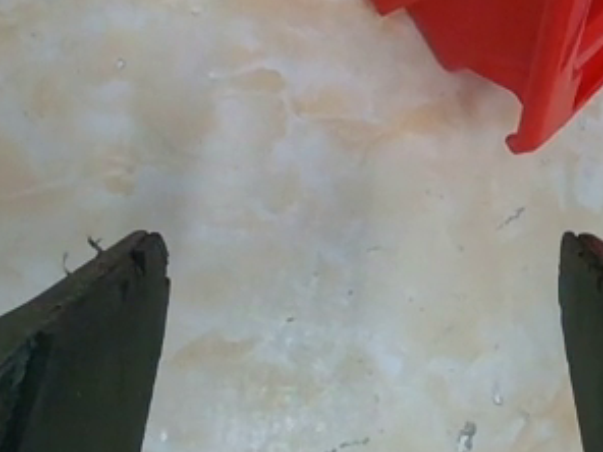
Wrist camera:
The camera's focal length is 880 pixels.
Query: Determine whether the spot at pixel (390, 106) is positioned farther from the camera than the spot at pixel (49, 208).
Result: Yes
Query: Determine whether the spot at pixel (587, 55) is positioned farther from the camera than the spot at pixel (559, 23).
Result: Yes
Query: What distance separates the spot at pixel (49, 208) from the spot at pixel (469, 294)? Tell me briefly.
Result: Just about 11.8cm.
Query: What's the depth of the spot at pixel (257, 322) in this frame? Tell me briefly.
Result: Around 23.0cm.
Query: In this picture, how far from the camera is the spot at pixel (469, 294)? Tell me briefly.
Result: Roughly 25.5cm.
